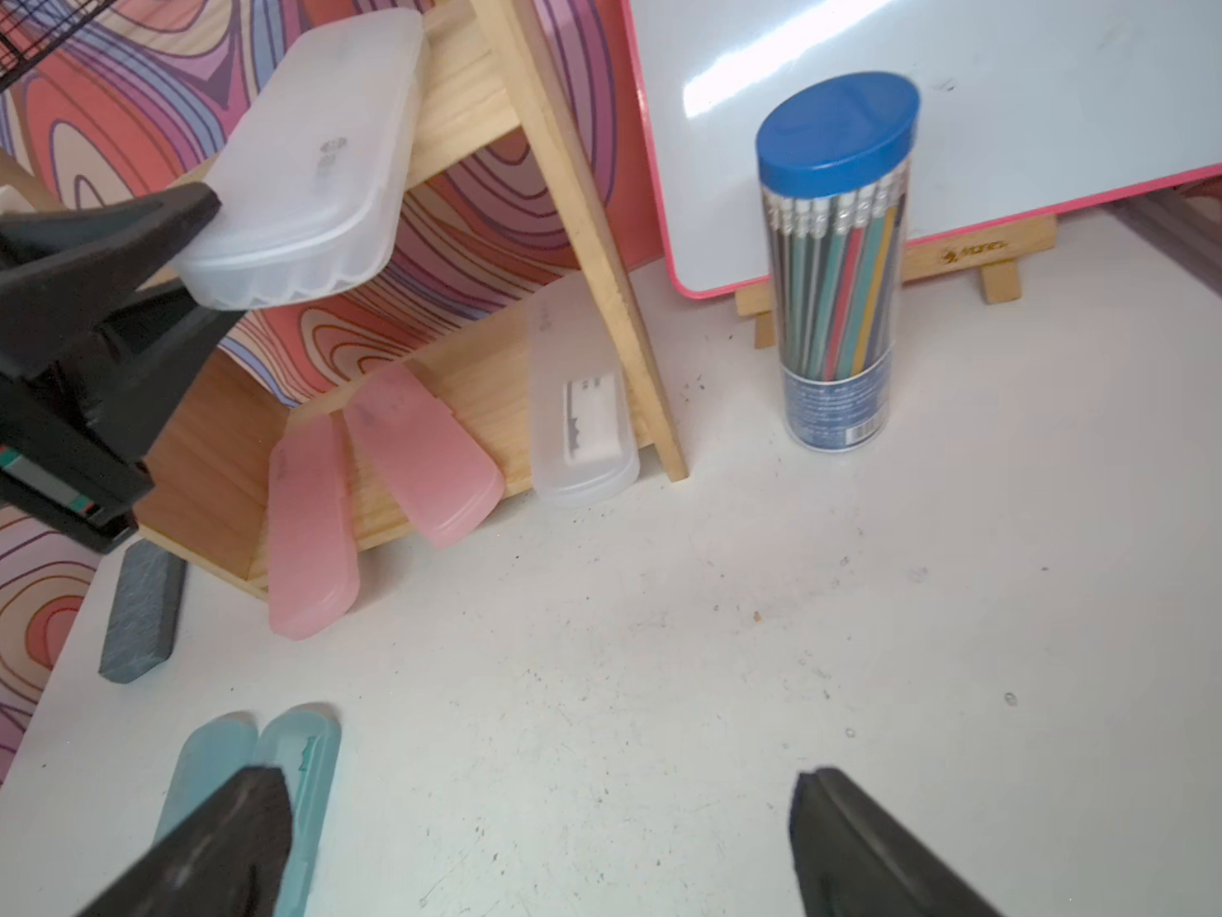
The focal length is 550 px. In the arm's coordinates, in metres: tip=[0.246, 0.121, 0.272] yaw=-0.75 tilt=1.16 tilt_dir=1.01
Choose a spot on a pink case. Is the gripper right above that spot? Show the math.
Pink case: at (440, 473)
Spot straight below the gripper: (756, 899)
Offset right in the picture ~ -0.176 m
Offset up in the picture ~ 0.256 m
Picture right, in the arm's axes = (cos(yaw), sin(yaw)) = (cos(-0.75), sin(-0.75)) = (0.732, -0.682)
Picture up, in the arm's axes = (-sin(yaw), cos(yaw)) = (0.682, 0.732)
Move = offset right * picture right + offset up * picture up = -0.176 * (0.732, -0.682) + 0.256 * (0.682, 0.732) = (0.046, 0.307) m
Goal = tip + move = (0.246, 0.121) + (0.046, 0.307) = (0.292, 0.428) m
Distance to move = sqrt(0.046**2 + 0.307**2) = 0.310 m
Lined up (within 0.02 m)? 0.310 >= 0.02, so no
